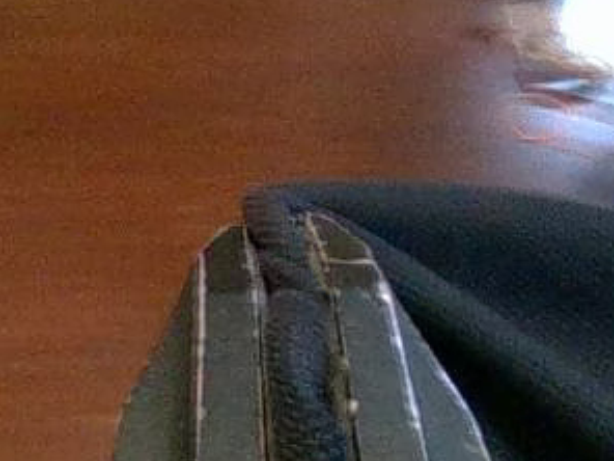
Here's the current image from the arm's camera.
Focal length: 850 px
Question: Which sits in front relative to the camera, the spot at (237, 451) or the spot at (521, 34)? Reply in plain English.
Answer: the spot at (237, 451)

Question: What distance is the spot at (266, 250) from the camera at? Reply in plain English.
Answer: That's 101 millimetres.

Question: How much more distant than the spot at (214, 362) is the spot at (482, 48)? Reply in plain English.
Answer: My estimate is 542 millimetres.

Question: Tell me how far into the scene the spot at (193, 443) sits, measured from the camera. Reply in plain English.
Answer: It's about 73 millimetres away.

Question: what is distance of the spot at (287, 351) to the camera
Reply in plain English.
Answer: Depth: 81 millimetres.

